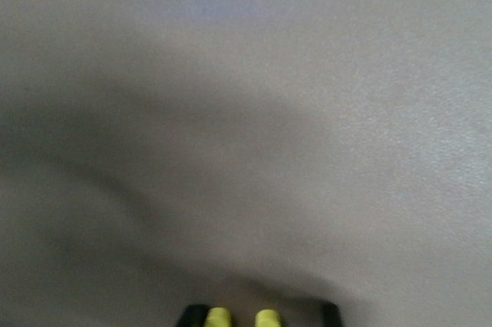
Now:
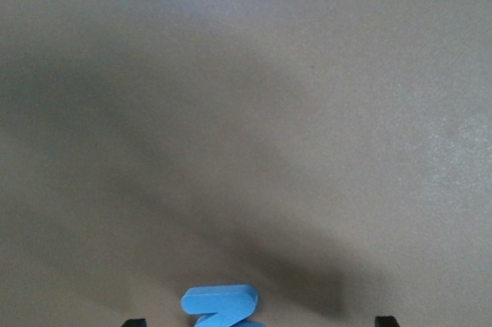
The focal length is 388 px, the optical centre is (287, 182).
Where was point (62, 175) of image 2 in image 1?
out of view
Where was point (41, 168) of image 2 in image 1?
out of view
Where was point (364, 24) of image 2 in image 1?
[65, 32]
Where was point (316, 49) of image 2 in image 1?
[24, 67]
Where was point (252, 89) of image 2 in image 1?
out of view
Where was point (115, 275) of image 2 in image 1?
out of view
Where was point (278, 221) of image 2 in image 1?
[35, 254]
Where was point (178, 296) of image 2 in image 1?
out of view
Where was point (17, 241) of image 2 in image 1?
out of view
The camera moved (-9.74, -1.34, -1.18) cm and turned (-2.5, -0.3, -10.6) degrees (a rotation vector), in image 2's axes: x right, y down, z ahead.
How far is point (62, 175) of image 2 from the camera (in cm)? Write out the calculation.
Same point in image 1: out of view, so can't triangulate
Depth: about 16.5 cm
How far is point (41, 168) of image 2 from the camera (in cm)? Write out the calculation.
Same point in image 1: out of view, so can't triangulate
Depth: about 16.5 cm
